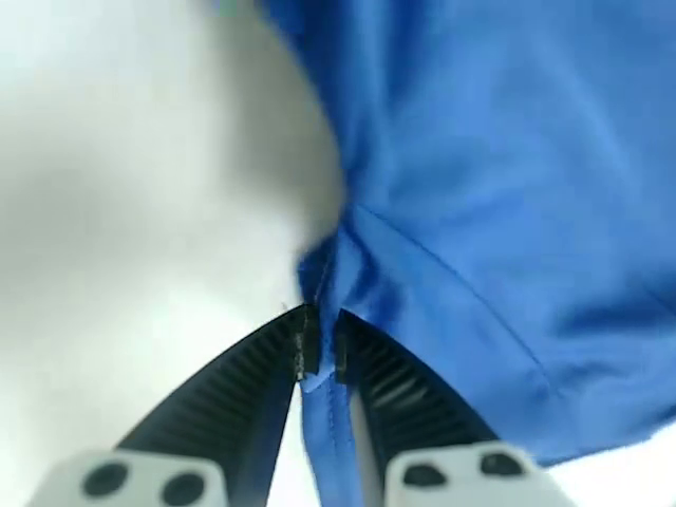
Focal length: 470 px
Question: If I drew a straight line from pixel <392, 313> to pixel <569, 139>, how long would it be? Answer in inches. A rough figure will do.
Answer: 3

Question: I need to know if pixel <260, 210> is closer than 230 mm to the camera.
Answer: yep

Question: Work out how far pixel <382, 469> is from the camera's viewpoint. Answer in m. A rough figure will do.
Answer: 0.08

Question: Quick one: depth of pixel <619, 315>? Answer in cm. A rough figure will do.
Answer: 16

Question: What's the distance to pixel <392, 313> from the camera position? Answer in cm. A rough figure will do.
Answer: 16

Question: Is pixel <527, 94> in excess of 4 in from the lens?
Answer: yep

